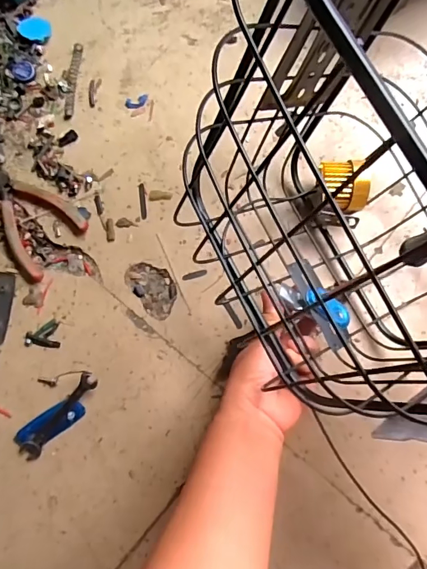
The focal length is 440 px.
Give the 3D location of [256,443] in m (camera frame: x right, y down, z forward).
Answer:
(0.035, 0.130, 0.361)

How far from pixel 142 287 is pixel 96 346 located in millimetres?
86

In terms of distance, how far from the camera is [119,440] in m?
0.50

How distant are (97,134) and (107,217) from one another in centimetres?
10.8

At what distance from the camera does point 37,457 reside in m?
0.50

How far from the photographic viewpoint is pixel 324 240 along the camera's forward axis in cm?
49.6

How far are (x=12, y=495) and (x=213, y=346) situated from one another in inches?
11.15

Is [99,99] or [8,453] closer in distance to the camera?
[8,453]

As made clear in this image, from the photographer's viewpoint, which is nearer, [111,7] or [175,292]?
[175,292]

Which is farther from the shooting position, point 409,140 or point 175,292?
point 175,292

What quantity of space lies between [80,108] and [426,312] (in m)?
0.48

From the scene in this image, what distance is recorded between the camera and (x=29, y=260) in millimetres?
528

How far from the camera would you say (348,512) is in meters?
0.47

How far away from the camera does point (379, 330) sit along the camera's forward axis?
18.45 inches

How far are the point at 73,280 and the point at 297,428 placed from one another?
0.31 meters

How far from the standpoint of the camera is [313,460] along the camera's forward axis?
0.48m

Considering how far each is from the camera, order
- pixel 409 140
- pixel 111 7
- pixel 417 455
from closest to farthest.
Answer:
pixel 409 140, pixel 417 455, pixel 111 7

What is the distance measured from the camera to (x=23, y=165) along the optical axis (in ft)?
1.83

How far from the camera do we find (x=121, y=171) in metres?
0.54

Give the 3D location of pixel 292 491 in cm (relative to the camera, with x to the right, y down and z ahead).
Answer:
(8.4, 22.1, 47.4)

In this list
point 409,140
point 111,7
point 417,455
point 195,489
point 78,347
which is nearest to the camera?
point 409,140

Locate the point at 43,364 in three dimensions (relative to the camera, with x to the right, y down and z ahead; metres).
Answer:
(-0.198, 0.093, 0.520)

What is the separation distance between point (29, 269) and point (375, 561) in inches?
19.32
